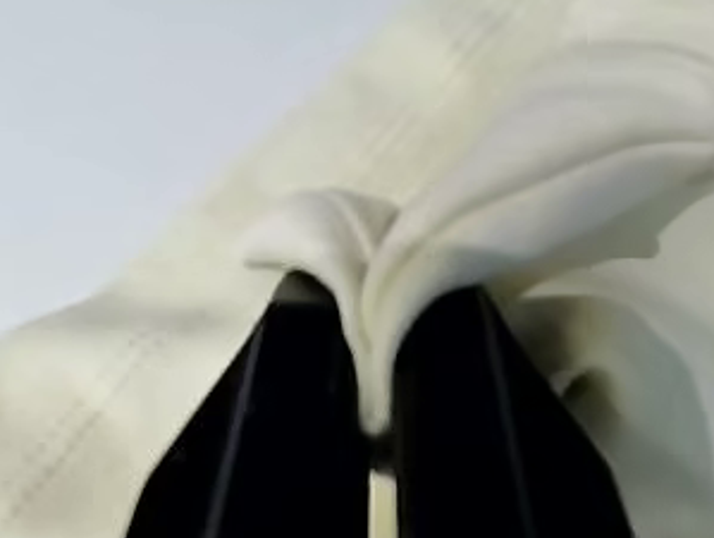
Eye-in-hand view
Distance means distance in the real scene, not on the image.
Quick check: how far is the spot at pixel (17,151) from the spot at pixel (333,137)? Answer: Approx. 6.5 cm
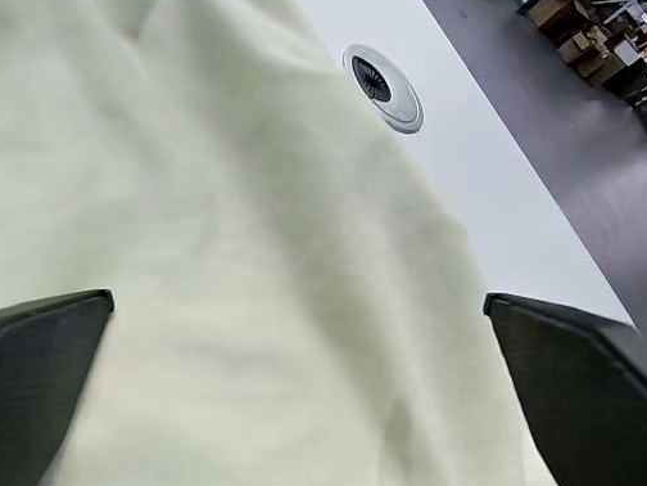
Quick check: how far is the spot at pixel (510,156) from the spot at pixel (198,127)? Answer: Approx. 26.5 cm
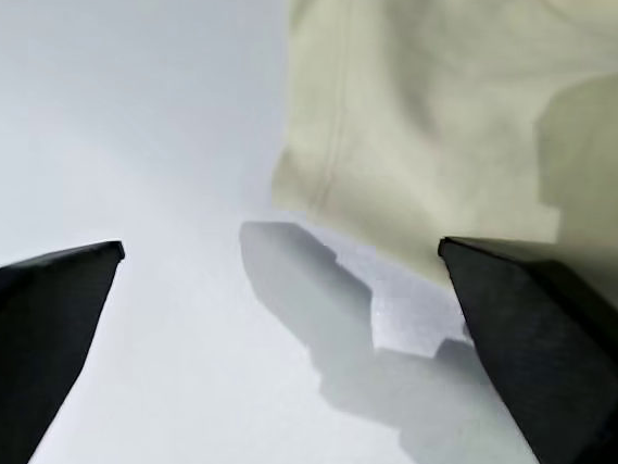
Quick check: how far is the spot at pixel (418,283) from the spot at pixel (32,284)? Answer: Approx. 10.1 cm
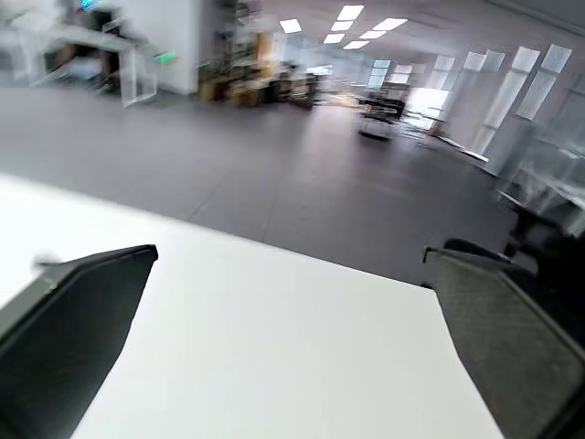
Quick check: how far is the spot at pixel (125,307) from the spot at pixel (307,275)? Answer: Approx. 34.1 cm
